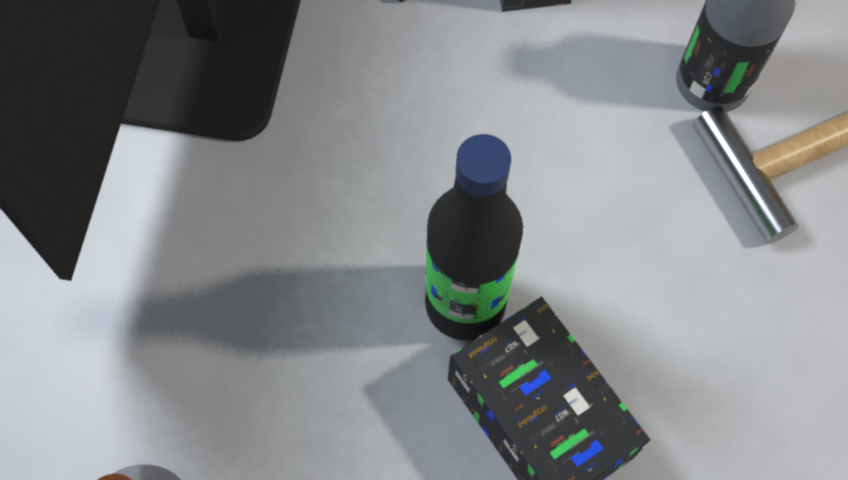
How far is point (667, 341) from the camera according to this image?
0.795 meters

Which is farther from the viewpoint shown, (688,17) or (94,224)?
(688,17)

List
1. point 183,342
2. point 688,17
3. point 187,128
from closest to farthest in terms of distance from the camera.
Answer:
point 183,342 → point 187,128 → point 688,17

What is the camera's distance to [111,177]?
84.3 cm

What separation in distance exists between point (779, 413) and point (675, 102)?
258 millimetres

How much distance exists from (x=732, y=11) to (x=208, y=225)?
413 mm

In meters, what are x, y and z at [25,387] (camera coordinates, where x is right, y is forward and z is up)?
(-0.284, 0.777, -0.105)

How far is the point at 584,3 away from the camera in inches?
35.80

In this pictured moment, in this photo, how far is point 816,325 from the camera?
80.0cm

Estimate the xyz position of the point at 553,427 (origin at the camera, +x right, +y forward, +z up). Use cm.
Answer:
(8.4, 70.8, -12.2)

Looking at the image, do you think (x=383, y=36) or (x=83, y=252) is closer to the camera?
(x=83, y=252)

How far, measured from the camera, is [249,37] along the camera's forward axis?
0.882m

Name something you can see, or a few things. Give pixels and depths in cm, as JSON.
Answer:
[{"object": "bottle", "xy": [473, 243], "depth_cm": 64.8}, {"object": "hammer", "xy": [766, 165], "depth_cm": 82.4}]

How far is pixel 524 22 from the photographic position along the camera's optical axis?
0.901 metres

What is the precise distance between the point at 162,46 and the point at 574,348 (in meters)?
0.414

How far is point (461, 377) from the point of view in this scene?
732 mm

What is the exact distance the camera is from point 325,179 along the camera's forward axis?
84.4cm

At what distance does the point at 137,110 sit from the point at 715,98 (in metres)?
0.452
